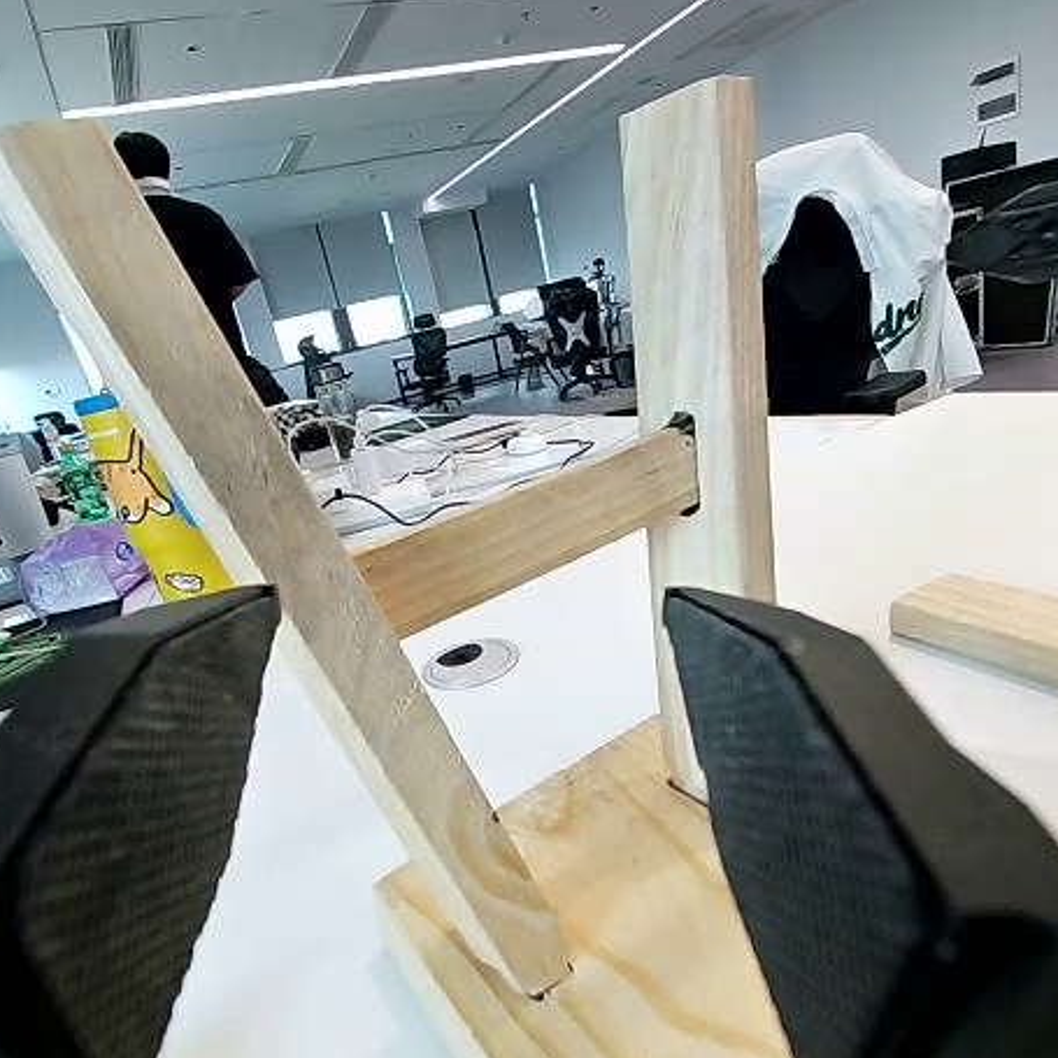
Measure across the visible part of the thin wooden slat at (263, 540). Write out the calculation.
Physical span ≈ 20.5 cm
Opposite edges: (24, 125), (522, 989)
Span in pixels = √((522 - 24)² + (989 - 125)²) = 997 px
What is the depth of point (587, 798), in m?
0.241
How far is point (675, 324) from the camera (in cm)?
20.5
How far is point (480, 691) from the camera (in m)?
0.386
